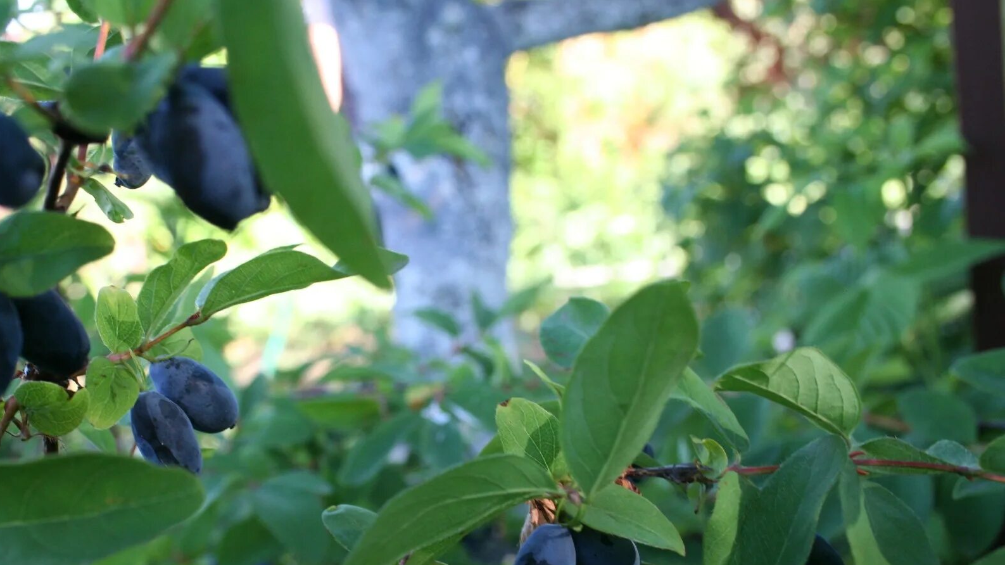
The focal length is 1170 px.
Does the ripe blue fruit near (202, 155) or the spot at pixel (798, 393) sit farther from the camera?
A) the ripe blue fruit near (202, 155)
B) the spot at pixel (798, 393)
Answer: B)
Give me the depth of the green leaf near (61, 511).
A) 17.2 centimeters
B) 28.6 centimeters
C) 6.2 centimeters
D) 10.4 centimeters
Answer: A)
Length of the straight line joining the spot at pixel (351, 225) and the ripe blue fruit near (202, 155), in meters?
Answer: 0.031 meters
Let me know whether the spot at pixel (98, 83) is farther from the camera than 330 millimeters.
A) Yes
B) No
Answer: B)
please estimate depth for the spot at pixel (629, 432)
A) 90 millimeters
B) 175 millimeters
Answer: B)
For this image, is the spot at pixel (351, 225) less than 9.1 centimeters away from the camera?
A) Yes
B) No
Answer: B)
